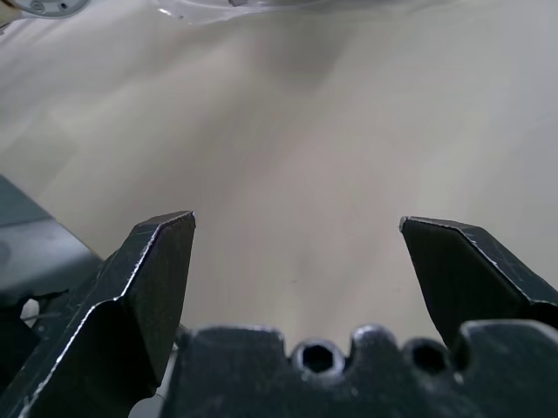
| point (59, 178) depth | 22.6 centimeters. |
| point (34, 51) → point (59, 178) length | 11.7 centimeters. |
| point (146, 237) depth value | 7.2 centimeters. |
